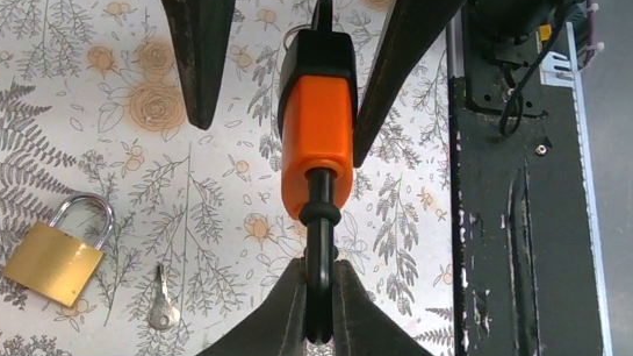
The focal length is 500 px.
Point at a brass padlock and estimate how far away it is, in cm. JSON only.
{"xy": [54, 262], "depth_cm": 31.0}
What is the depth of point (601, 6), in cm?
49.7
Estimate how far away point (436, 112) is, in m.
0.423
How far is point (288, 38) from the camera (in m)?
0.410
